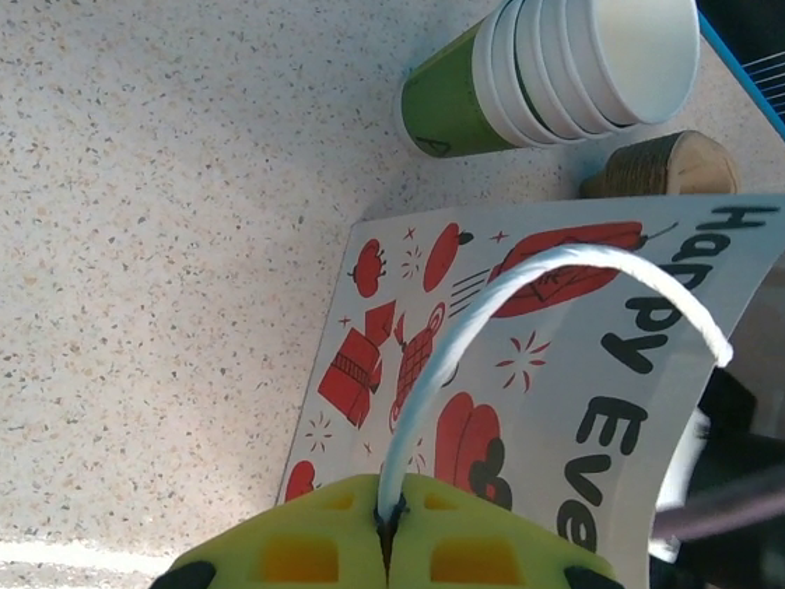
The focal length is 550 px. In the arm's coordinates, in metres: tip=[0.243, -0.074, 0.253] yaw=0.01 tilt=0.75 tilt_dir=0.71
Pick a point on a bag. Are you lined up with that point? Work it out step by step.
Bag: at (563, 413)
Spot straight below the gripper: (130, 361)
Error right in the image ≈ 0.072 m
Error up in the image ≈ 0.002 m
Image right, in the arm's axes = (cos(yaw), sin(yaw)) = (cos(0.01), sin(0.01)) = (1.000, 0.010)
Image up, in the arm's axes = (-sin(yaw), cos(yaw)) = (-0.010, 1.000)
Move = error right × image right + error up × image up = 0.072 × (1.000, 0.010) + 0.002 × (-0.010, 1.000) = (0.072, 0.003) m
Target = tip + move = (0.243, -0.074) + (0.072, 0.003) = (0.315, -0.071) m
Length of the move = √(0.072² + 0.003²) = 0.072 m
Lined up (within 0.02 m)? 0.072 ≥ 0.02, so no
